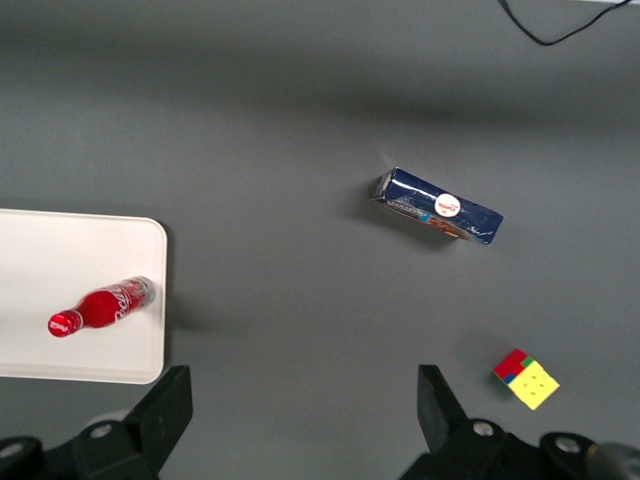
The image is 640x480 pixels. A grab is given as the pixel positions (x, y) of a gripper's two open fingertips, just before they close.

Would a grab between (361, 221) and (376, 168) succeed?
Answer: No

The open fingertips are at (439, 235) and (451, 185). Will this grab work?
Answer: Yes

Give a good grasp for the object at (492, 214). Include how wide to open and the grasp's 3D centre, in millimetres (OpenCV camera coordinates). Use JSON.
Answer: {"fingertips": [[428, 226], [446, 187]], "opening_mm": 58, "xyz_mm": [152, -46, 521]}

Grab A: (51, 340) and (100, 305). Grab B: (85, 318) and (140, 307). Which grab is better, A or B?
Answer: A

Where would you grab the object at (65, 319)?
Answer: [[63, 340], [69, 295]]

